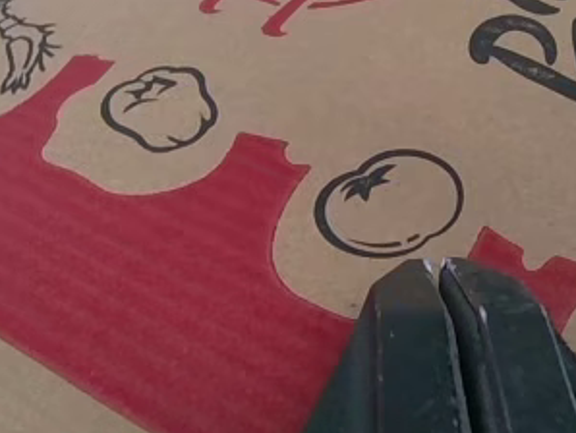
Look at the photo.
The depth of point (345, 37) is one hundred forty-six millimetres.
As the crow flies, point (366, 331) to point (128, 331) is thirty-nine millimetres.
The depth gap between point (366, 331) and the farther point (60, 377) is twenty-two millimetres.
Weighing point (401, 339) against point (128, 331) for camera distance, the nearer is point (401, 339).
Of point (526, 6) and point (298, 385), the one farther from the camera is point (526, 6).
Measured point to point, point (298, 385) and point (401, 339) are twenty-four millimetres apart.
